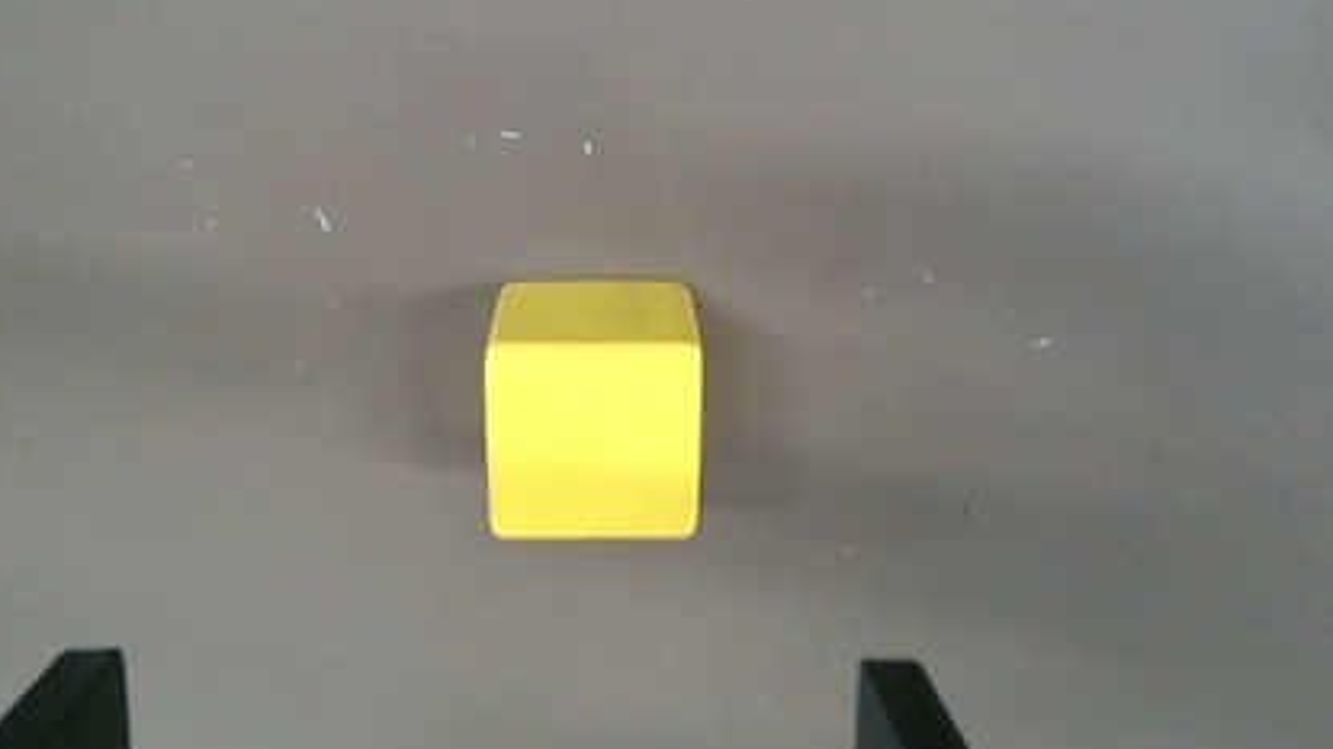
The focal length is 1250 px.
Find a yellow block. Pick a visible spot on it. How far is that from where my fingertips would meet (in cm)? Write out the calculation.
Where the fingertips would meet: at (504, 689), depth ≈ 16.4 cm
Yellow block: at (592, 413), depth ≈ 28.8 cm
Ahead = object depth - fingertip depth = 28.8 - 16.4 = 12.4 cm
Right of the fingertips ≈ 1.2 cm
Down from the fingertips ≈ -1.9 cm
Straight-line distance = √(ahead² + right² + down²) = √(12.4² + 1.2² + (-1.9)²) = 12.6 cm
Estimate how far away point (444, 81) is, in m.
0.318
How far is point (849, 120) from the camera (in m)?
0.316
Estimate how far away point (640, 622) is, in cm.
35.9
